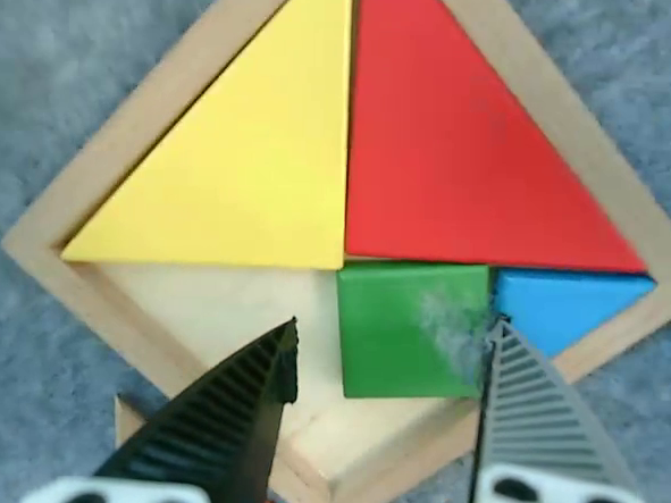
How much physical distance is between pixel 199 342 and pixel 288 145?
2.33 inches

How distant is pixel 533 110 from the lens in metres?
0.108

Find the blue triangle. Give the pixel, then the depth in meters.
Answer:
(565, 309), 0.120 meters

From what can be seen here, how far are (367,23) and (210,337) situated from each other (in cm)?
8.5

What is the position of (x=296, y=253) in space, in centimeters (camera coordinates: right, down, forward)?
(-0.9, 0.1, 11.9)

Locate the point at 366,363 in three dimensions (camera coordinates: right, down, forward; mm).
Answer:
(8, 28, 127)

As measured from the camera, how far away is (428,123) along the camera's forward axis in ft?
0.354

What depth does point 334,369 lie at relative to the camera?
0.448ft

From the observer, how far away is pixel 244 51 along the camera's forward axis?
0.106 m

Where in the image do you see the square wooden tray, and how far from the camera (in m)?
(135,131), 0.112 m

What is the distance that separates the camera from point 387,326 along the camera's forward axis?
4.85 inches

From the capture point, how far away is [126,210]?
11.8 cm

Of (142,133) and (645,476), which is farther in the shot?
(645,476)

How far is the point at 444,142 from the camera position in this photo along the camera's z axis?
0.109m

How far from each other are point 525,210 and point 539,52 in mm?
32

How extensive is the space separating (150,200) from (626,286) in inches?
4.31

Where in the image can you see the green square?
(401,354)

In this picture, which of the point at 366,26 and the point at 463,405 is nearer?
the point at 366,26

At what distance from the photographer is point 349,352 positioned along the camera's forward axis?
126mm
